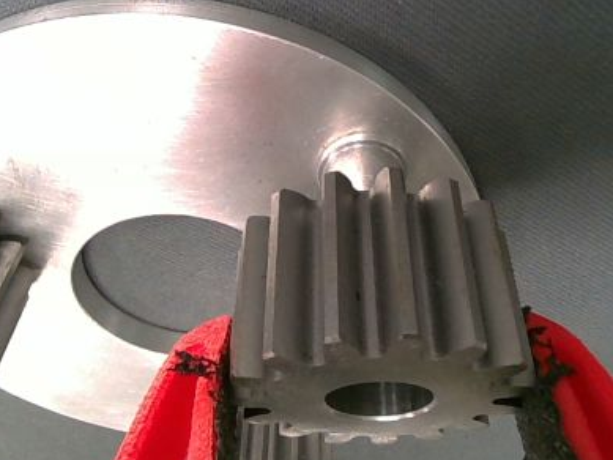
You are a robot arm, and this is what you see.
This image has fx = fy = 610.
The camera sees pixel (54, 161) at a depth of 115 mm.
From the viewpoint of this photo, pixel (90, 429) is 197 mm away.
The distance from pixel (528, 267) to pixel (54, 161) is 106 mm.
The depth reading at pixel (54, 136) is 111 mm.
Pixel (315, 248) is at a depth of 83 mm.
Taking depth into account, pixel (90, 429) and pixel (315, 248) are 146 mm apart.
